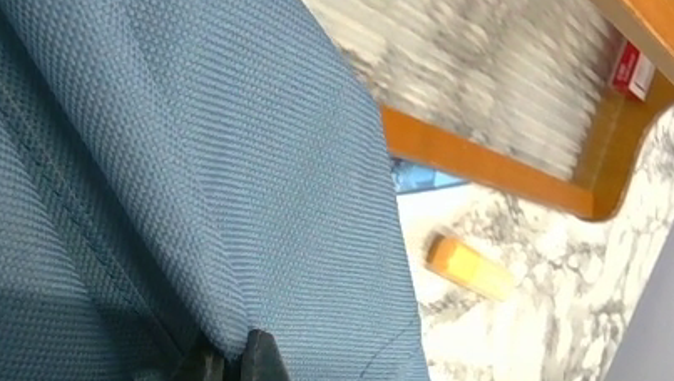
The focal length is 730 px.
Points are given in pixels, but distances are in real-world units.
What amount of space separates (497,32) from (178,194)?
359 mm

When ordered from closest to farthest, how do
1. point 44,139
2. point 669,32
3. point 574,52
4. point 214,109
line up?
point 44,139 < point 214,109 < point 669,32 < point 574,52

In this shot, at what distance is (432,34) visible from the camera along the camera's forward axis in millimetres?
398

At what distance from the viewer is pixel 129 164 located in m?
0.12

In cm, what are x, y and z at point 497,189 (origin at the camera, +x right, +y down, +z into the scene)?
(10.7, 0.0, 50.3)

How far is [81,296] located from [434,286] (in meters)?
0.37

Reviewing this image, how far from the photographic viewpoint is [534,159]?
532mm

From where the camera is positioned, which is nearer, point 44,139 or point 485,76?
point 44,139

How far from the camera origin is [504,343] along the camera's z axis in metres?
0.58

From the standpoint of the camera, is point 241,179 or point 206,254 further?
point 241,179

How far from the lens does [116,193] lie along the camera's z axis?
0.402 ft

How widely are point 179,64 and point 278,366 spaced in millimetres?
60

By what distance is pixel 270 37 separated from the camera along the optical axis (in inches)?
6.03

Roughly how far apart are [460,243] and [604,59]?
0.22 m

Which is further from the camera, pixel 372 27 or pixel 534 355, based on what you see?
pixel 534 355

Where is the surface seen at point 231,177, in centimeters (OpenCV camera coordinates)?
(-2.2, -0.2, 14.8)

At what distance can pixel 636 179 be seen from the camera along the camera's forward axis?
71.7 cm

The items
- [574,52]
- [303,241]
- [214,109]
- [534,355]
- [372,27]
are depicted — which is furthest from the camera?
[534,355]

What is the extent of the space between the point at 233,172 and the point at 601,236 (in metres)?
0.60

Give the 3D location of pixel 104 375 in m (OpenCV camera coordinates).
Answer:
(-0.043, 0.034, 0.128)

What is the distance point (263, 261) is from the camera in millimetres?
155

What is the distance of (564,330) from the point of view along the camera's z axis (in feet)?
2.24

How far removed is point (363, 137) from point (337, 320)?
0.04 metres
